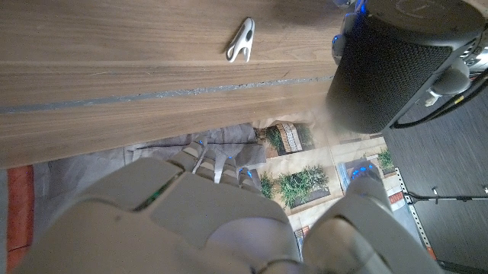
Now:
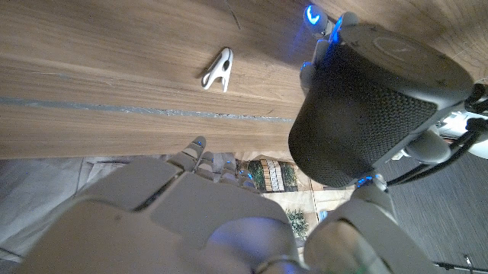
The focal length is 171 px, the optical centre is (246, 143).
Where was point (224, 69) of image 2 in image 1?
[247, 39]
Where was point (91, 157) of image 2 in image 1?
[129, 146]
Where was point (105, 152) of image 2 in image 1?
[141, 139]
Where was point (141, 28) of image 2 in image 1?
[176, 15]
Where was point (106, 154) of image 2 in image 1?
[142, 140]
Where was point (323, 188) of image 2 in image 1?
[339, 142]
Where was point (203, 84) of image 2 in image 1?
[228, 58]
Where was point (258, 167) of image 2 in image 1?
[275, 131]
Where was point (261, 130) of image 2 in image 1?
[276, 95]
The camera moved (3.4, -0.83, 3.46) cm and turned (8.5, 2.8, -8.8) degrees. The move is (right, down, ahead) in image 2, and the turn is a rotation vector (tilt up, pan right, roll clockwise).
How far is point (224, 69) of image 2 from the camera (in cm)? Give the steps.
Match in image 1: (247, 39)
Lens distortion: small, but non-square pixels can throw off triangulation
Depth ≈ 21.4 cm
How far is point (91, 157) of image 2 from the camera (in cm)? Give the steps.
Match in image 1: (129, 146)
Lens distortion: small
Without the rotation = (129, 146) rotated by (-8.5, -2.8, 8.8) degrees = (115, 153)
Parallax in x = 115 - 91 = 24 px
Pixels from centre = 115 - 246 = -131 px
Depth = (focal length * move right - pixels from centre * move ahead) / parallax = (171 * 3.4 - (-131) * 3.46) / 24 = (581.4 - (-453.26)) / 24 = 1034.66 / 24 = 43.1 cm
